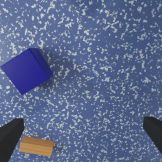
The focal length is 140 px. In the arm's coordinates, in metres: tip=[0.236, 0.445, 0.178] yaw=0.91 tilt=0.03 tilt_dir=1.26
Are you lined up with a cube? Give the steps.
Cube: pixel (27, 70)
Spot straight below the gripper: (76, 83)
Error right in the image ≈ -0.072 m
Error up in the image ≈ 0.034 m
Image right, in the arm's axes = (cos(yaw), sin(yaw)) = (cos(0.91), sin(0.91)) = (0.614, 0.790)
Image up, in the arm's axes = (-sin(yaw), cos(yaw)) = (-0.790, 0.614)
Move = error right × image right + error up × image up = -0.072 × (0.614, 0.790) + 0.034 × (-0.790, 0.614) = (-0.071, -0.036) m
Goal = tip + move = (0.236, 0.445) + (-0.071, -0.036) = (0.165, 0.409) m
Length of the move = √((-0.071)² + (-0.036)²) = 0.080 m
Lined up (within 0.02 m)? 0.080 ≥ 0.02, so no
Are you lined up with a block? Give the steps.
Block: pixel (36, 146)
Spot straight below the gripper: (76, 83)
Error right in the image ≈ -0.081 m
Error up in the image ≈ -0.120 m
Image right, in the arm's axes = (cos(yaw), sin(yaw)) = (cos(0.91), sin(0.91)) = (0.614, 0.790)
Image up, in the arm's axes = (-sin(yaw), cos(yaw)) = (-0.790, 0.614)
Move = error right × image right + error up × image up = -0.081 × (0.614, 0.790) + (-0.120) × (-0.790, 0.614) = (0.045, -0.138) m
Goal = tip + move = (0.236, 0.445) + (0.045, -0.138) = (0.281, 0.307) m
Length of the move = √(0.045² + (-0.138)²) = 0.145 m
Lined up (within 0.02 m)? 0.145 ≥ 0.02, so no
